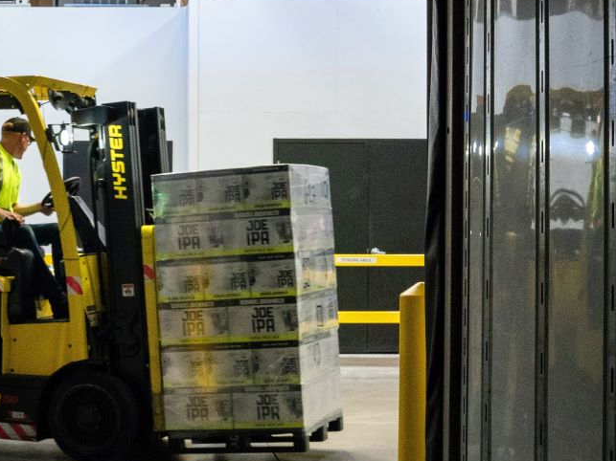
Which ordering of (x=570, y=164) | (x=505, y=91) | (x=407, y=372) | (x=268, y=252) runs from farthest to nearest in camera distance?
(x=268, y=252), (x=407, y=372), (x=505, y=91), (x=570, y=164)

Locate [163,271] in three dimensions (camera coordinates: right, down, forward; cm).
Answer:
(-97, 27, 837)

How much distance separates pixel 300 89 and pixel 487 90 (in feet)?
33.6

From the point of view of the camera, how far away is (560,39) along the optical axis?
404cm

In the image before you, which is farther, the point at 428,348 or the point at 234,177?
the point at 234,177

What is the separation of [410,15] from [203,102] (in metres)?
2.64

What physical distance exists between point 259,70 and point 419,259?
2.90 meters

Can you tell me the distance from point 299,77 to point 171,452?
698 cm

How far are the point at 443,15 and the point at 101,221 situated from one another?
3.87m

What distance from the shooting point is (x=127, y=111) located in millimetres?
8544

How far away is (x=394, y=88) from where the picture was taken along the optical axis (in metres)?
15.1

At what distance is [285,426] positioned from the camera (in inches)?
328

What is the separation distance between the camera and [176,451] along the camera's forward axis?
893 cm

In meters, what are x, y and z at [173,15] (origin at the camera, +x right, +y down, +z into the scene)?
(-1.65, -2.63, 15.36)

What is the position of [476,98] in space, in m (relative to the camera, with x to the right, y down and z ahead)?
(0.63, -0.51, 4.99)

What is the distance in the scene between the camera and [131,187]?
335 inches

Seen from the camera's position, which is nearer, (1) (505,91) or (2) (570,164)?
(2) (570,164)

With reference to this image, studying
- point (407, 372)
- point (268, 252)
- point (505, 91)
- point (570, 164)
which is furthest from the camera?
point (268, 252)

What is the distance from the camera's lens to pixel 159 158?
9.15 metres

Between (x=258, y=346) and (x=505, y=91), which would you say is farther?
(x=258, y=346)

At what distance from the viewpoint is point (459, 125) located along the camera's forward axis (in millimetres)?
5242

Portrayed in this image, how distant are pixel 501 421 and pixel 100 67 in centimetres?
1137

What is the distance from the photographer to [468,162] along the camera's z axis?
5.10 m
